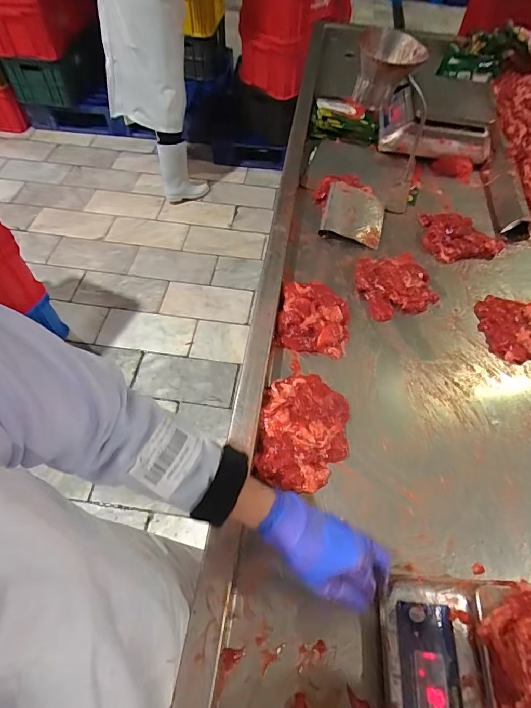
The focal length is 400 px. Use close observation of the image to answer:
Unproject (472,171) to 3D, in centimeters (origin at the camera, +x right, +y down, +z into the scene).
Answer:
(52.8, -46.6, 102.2)

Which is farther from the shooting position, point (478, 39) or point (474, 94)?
point (478, 39)

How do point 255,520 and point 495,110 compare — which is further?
point 495,110

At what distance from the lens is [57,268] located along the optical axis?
1.925 m

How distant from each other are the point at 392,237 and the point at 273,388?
1.528 feet

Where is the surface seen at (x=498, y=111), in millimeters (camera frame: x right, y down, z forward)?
(639, -665, 1099)

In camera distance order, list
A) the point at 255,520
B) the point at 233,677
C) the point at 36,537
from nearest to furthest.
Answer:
1. the point at 36,537
2. the point at 255,520
3. the point at 233,677

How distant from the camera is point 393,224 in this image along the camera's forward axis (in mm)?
886

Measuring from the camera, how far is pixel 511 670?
0.356m

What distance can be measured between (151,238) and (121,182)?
21.16 inches

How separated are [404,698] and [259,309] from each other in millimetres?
538

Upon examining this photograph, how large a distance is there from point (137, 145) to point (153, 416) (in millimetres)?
2646

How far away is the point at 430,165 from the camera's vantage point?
3.286 feet

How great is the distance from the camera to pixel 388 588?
0.481 meters

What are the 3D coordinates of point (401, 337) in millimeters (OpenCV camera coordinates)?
(247, -30, 727)

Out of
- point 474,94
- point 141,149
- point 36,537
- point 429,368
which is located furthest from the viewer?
point 141,149

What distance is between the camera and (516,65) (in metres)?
1.230

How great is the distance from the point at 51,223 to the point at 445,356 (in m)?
2.099

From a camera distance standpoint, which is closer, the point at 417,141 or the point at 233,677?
the point at 233,677

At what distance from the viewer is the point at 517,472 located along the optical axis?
61.4 centimetres

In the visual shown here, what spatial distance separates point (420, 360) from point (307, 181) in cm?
52.4

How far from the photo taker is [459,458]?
2.036ft

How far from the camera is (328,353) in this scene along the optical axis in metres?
0.681
